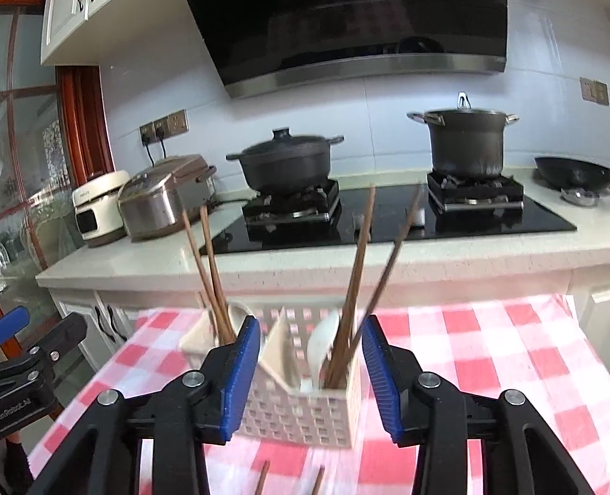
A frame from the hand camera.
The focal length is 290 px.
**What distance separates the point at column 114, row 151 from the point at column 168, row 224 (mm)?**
735 mm

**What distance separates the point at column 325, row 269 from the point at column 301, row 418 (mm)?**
250 mm

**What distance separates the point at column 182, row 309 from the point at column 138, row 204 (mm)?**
371 mm

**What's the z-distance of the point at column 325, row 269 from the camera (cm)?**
45.0 cm

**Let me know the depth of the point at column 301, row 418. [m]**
0.235 m

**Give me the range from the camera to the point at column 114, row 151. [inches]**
44.7 in

